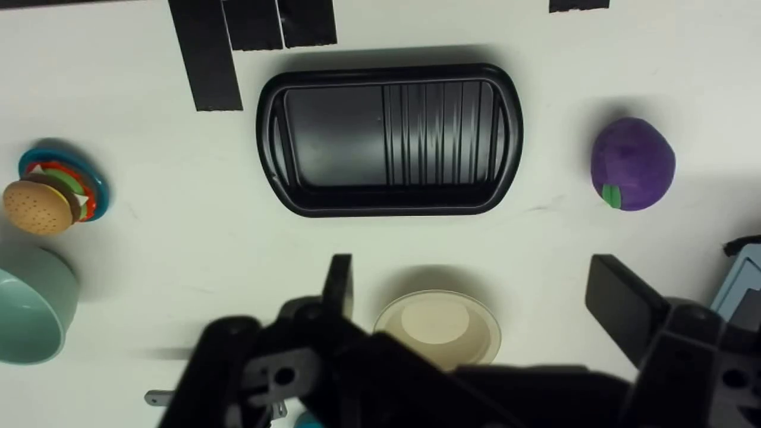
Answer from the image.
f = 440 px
The true width of the purple toy located at [634, 163] is 82mm.
The distance separating the purple toy located at [634, 163] and the white bowl located at [436, 321] is roughly 303mm.
When the purple toy located at [634, 163] and the white bowl located at [436, 321] are compared by distance to the camera, the closer is the purple toy.
